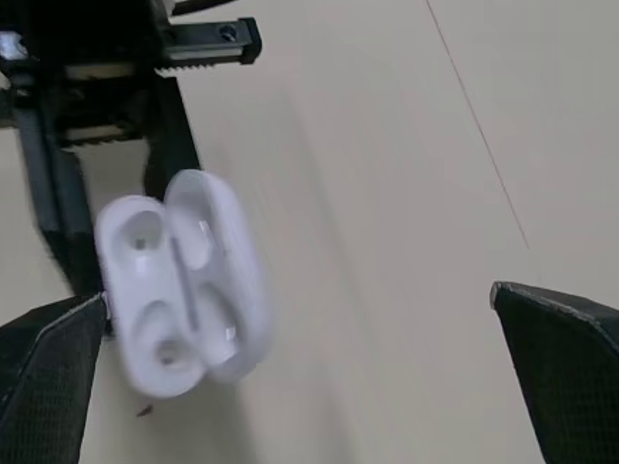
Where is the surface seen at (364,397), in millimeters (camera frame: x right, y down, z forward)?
(25, 76, 256)

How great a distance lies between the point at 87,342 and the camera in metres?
0.088

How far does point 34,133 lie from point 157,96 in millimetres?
37

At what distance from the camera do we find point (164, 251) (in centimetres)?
13.8

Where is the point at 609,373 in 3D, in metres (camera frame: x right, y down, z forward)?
(0.038, 0.018, 0.072)

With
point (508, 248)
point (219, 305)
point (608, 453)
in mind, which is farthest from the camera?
point (508, 248)

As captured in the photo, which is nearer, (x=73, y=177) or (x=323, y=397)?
(x=73, y=177)

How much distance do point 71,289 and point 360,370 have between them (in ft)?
0.511

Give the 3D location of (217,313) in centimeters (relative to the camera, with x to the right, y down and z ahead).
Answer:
(-2.1, 1.9, 12.6)

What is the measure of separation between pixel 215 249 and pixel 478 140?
273 millimetres

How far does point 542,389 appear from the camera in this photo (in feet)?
0.291

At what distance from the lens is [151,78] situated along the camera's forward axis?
16.2 centimetres

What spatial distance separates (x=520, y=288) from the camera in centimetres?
10.0

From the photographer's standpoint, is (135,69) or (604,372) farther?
(135,69)

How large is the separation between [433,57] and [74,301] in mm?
338

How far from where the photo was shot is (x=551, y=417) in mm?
86

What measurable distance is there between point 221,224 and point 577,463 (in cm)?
8.4

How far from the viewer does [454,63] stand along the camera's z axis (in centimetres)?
38.8

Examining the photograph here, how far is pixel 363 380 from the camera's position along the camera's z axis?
26.0 cm

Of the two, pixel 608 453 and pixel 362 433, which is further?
pixel 362 433

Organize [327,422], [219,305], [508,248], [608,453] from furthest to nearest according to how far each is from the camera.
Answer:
1. [508,248]
2. [327,422]
3. [219,305]
4. [608,453]

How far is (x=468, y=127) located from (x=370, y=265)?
0.429 feet

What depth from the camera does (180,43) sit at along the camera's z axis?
16.4 centimetres
